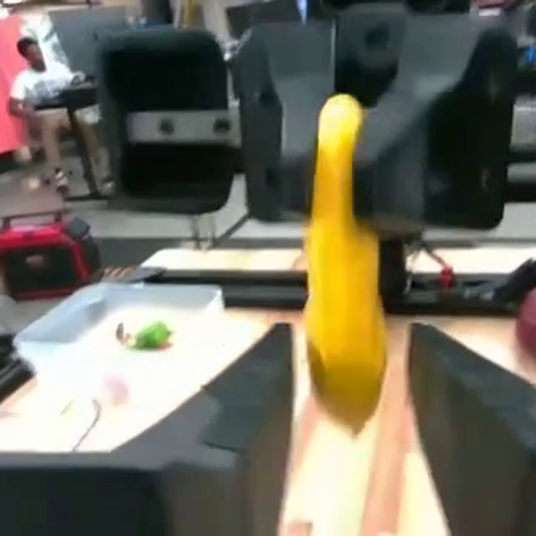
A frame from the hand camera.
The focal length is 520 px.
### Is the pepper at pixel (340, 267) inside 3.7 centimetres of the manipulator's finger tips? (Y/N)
Y

